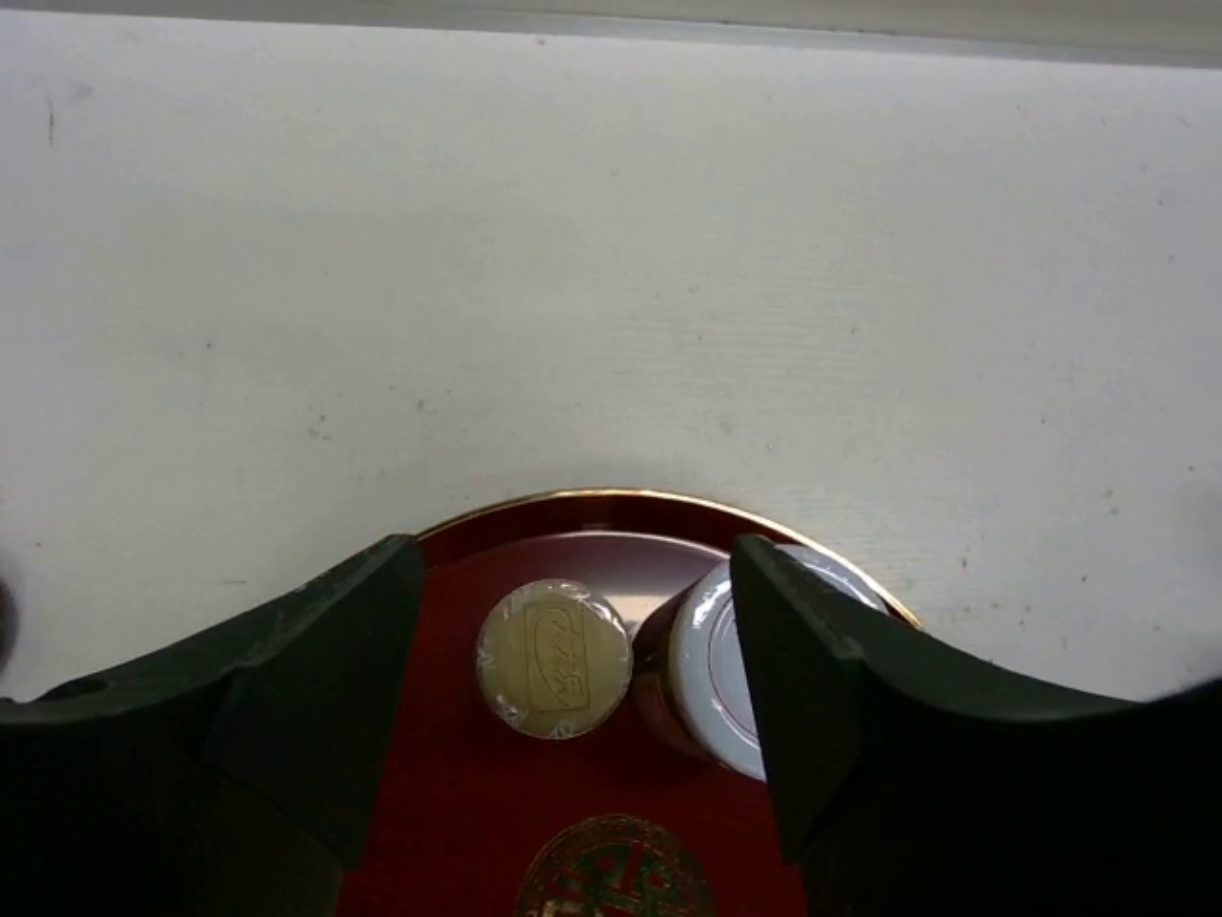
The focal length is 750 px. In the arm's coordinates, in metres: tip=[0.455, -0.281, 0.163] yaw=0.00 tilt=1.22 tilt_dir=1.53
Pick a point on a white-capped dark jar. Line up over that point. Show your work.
White-capped dark jar: at (711, 660)
Going straight down, the gripper lands at: (539, 635)
Gap right in the image ≈ 0.039 m
Gap up in the image ≈ -0.017 m
Image right, in the arm's axes = (cos(yaw), sin(yaw)) = (cos(0.00), sin(0.00)) = (1.000, 0.000)
Image up, in the arm's axes = (-sin(yaw), cos(yaw)) = (0.000, 1.000)
Move = gap right × image right + gap up × image up = 0.039 × (1.000, 0.000) + (-0.017) × (0.000, 1.000) = (0.039, -0.017) m
Goal = tip + move = (0.455, -0.281) + (0.039, -0.017) = (0.494, -0.298) m
Distance to move = √(0.039² + (-0.017)²) = 0.043 m
Lined up before the move (within 0.02 m)? 0.043 ≥ 0.02, so no
